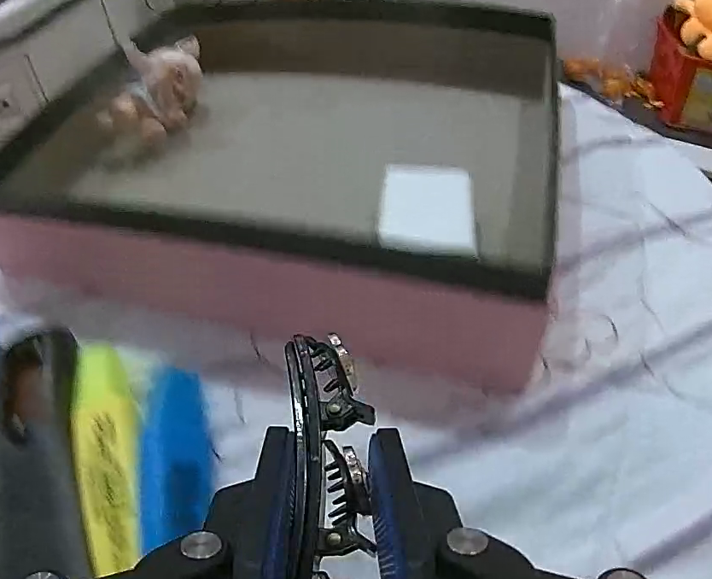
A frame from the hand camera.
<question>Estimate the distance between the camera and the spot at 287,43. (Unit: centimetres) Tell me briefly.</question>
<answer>About 34.6 cm from the camera.</answer>
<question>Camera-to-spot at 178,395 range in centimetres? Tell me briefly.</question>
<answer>17.6 cm.</answer>
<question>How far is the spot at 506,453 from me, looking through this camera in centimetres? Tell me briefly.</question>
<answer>Looks like 16.4 cm.</answer>
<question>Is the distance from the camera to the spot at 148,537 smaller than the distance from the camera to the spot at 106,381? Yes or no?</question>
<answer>Yes</answer>
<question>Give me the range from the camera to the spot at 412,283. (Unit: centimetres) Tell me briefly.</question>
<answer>Somewhere near 16.0 cm.</answer>
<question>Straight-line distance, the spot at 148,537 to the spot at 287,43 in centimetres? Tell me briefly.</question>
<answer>Somewhere around 32.7 cm.</answer>
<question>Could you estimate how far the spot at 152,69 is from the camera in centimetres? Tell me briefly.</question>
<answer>28.8 cm, roughly.</answer>
